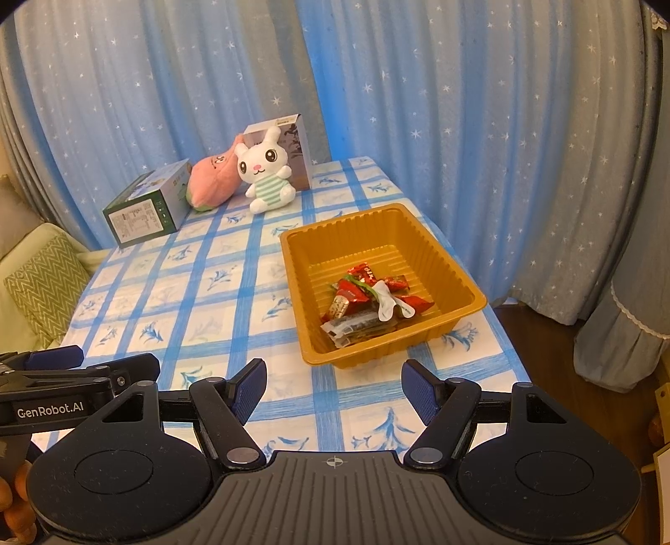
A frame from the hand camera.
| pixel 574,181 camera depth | 81.2 centimeters. |
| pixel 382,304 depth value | 36.9 centimeters. |
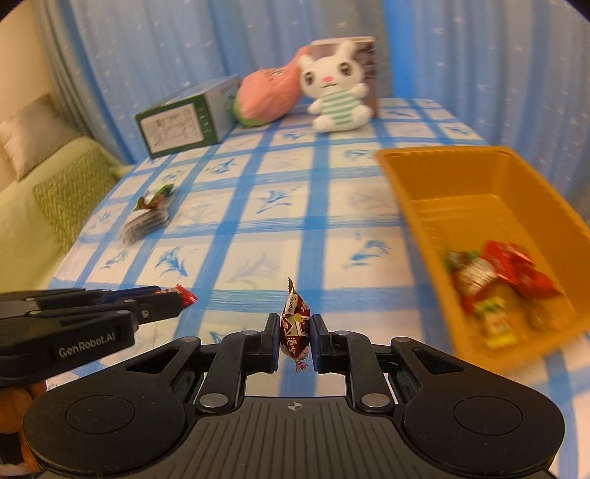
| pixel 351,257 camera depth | 28.4 centimeters. |
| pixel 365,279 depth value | 26.1 centimeters. |
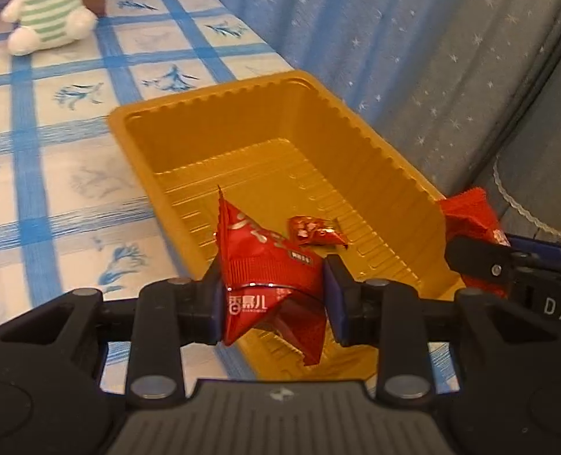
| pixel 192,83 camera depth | 46.6 centimeters. |
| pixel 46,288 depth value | 28.4 centimeters. |
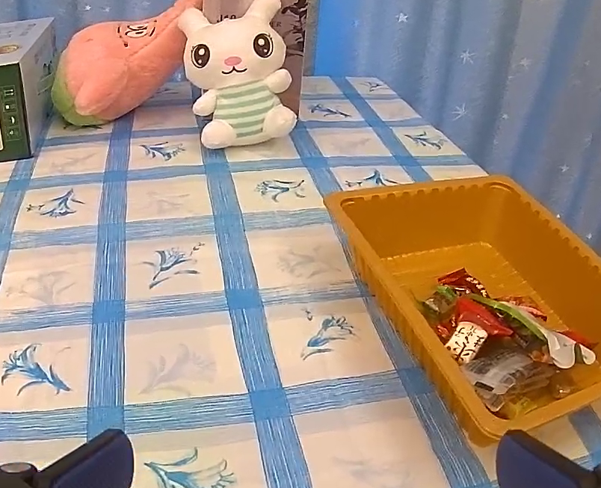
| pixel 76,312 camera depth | 43.8 centimeters. |
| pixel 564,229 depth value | 48.3 centimeters. |
